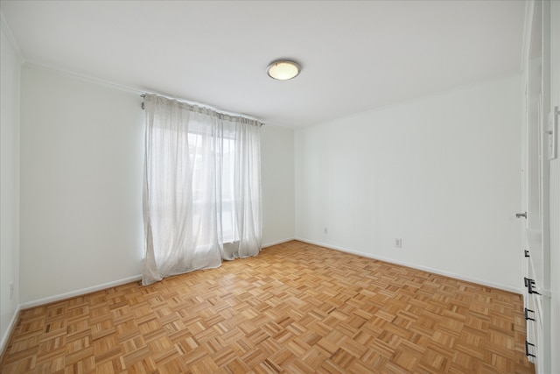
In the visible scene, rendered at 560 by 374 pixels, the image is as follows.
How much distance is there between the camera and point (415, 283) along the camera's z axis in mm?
2797

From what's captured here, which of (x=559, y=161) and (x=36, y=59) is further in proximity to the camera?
(x=36, y=59)

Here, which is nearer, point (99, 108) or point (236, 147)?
point (99, 108)

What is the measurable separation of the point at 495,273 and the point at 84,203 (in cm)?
483

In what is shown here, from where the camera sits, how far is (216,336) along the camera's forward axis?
6.13ft

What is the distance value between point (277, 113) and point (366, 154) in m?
1.65

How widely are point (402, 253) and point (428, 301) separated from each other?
1100mm

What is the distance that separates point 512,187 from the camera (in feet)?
8.35

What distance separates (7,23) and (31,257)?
6.87ft

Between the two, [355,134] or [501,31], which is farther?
[355,134]

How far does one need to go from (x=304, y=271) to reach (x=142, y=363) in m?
2.10

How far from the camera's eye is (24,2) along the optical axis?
1515 millimetres

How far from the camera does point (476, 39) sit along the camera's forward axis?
6.30 ft

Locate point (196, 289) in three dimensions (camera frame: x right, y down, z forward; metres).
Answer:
(-1.00, 1.23, 2.70)

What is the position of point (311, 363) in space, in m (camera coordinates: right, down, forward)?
(0.22, 1.24, 1.58)

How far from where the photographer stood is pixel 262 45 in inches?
78.0

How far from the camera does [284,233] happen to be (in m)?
4.83

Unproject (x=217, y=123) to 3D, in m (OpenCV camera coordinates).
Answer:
(-1.00, -1.00, 3.59)

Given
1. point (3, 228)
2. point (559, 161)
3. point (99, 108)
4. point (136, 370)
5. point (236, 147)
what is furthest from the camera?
point (236, 147)

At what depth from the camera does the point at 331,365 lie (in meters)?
1.56

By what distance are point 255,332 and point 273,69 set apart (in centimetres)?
246

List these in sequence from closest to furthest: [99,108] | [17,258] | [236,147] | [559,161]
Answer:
[559,161]
[17,258]
[99,108]
[236,147]

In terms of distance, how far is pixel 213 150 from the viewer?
3531 millimetres
